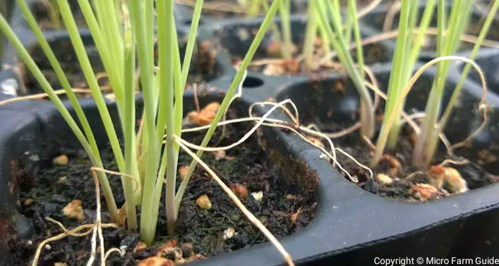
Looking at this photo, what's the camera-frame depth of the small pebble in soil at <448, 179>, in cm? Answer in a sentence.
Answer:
Along the camera's viewing axis, the small pebble in soil at <448, 179> is 9.7 cm out.
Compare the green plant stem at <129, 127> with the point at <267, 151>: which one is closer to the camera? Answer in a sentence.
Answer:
Between the green plant stem at <129, 127> and the point at <267, 151>, the one that comes first in depth is the green plant stem at <129, 127>.
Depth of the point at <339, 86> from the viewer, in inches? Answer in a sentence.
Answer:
The point at <339, 86> lies at roughly 4.5 in from the camera.
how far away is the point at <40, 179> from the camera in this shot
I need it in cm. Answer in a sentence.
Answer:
From where the picture was taken, the point at <40, 179> is about 9.3 cm away.
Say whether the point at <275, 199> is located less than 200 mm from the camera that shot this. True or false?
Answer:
True.
